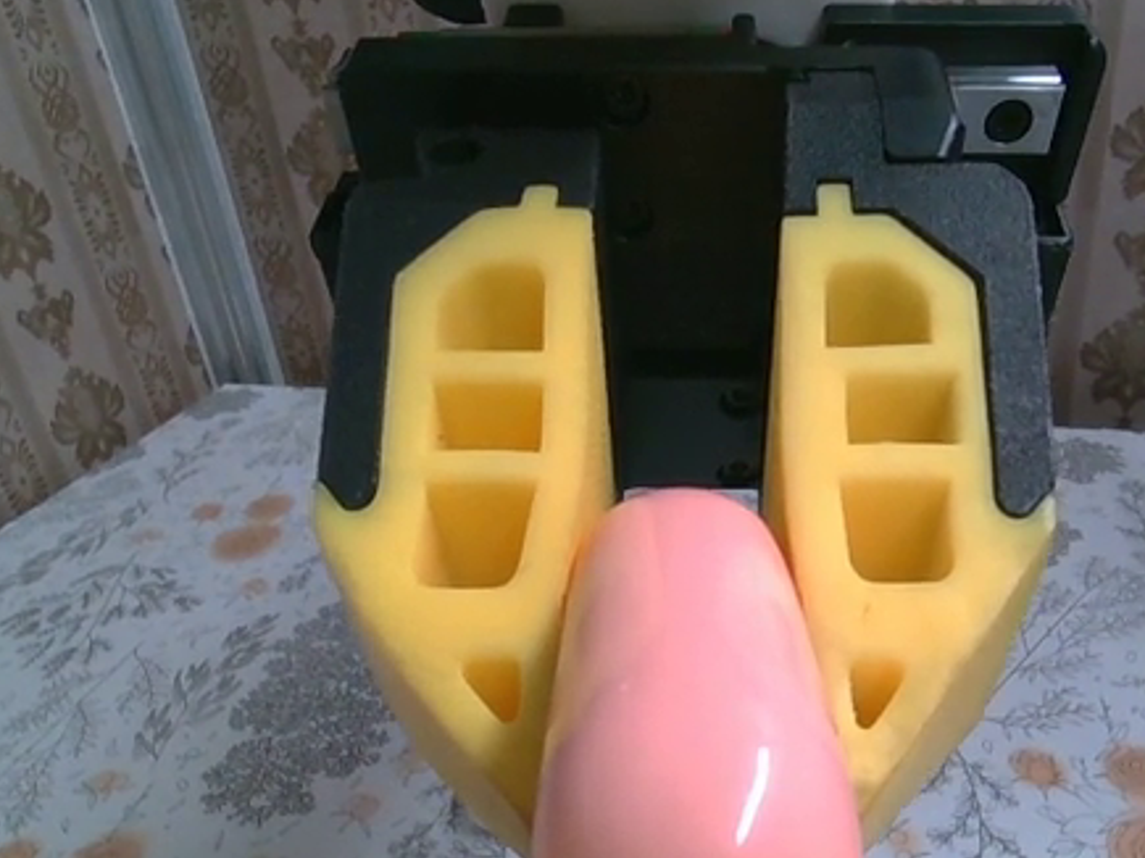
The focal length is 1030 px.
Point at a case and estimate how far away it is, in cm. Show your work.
Position in the image: (696, 817)
Endpoints: (533, 836), (859, 836)
Size in pixels = 859 - 533 = 326 px
Physical size ~ 2.0 cm
Depth = focal length * physical size / size in pixels = 1030 * 2.0 / 326 = 6.3 cm
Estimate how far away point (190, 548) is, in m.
0.593
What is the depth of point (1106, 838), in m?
0.369
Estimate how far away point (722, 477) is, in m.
0.163
